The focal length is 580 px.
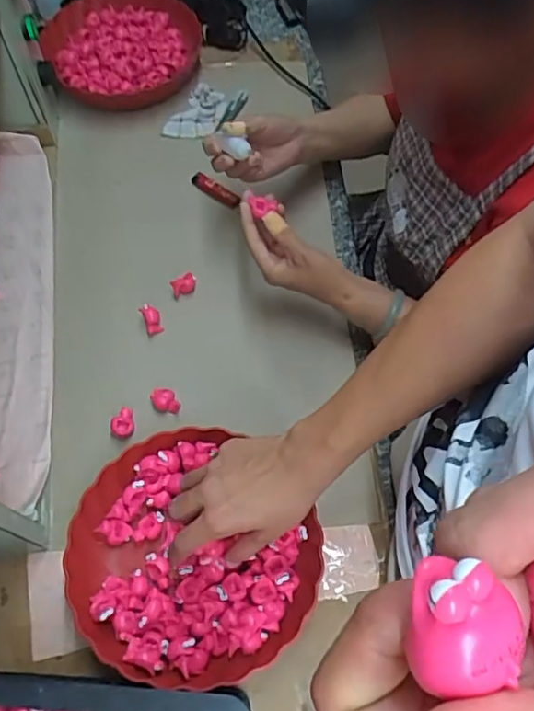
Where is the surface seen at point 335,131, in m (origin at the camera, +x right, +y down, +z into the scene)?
(0.091, -0.297, 0.778)

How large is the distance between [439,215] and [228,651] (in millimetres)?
508

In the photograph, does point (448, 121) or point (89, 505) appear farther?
point (89, 505)

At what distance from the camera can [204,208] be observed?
830mm

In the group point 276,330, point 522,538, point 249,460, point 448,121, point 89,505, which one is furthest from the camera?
point 276,330

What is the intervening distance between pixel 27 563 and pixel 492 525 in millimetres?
575

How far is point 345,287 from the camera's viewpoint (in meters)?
0.64

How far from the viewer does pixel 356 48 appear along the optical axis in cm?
48.1

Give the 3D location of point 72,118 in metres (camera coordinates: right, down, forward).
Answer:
(-0.277, -0.338, 0.836)

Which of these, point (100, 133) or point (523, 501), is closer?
point (523, 501)

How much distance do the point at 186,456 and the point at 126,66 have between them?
1.927ft

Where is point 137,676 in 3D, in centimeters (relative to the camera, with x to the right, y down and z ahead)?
(-11.5, 28.7, 50.6)

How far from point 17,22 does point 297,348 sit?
0.51 m

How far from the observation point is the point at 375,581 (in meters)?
0.58

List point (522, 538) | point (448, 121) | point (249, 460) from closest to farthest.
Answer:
point (522, 538) < point (249, 460) < point (448, 121)

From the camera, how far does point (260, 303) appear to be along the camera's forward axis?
2.363 ft

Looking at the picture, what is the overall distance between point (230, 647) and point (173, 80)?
765mm

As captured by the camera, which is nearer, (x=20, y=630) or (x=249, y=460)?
(x=249, y=460)

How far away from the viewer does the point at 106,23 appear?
87.6 centimetres

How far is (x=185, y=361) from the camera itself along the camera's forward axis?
0.73m

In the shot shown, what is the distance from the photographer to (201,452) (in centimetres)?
60.0

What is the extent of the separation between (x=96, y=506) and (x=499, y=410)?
1.343 feet

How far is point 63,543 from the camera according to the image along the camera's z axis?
60.1cm
